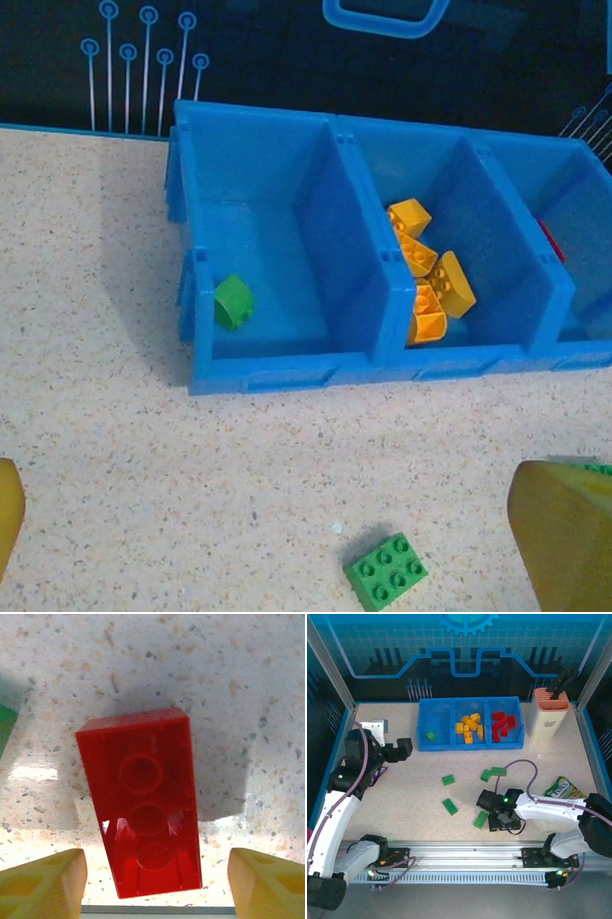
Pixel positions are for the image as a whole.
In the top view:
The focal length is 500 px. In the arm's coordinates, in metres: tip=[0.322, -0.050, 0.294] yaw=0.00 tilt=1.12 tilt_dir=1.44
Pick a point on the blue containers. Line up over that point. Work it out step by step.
Blue containers: pixel (269, 374)
Where the gripper would land: (155, 610)
Error right in the picture ≈ 0.062 m
Error up in the picture ≈ 0.150 m
Picture right, in the arm's axes = (cos(yaw), sin(yaw)) = (cos(0.00), sin(0.00)) = (1.000, 0.000)
Picture up, in the arm's axes = (-sin(yaw), cos(yaw)) = (0.000, 1.000)
Move = error right * picture right + error up * picture up = 0.062 * (1.000, 0.000) + 0.150 * (0.000, 1.000) = (0.062, 0.150) m
Goal = tip + move = (0.322, -0.050) + (0.062, 0.150) = (0.384, 0.100) m
Distance to move = sqrt(0.062^2 + 0.150^2) = 0.162 m
Lined up to begin with (within 0.02 m)? 0.162 >= 0.02, so no
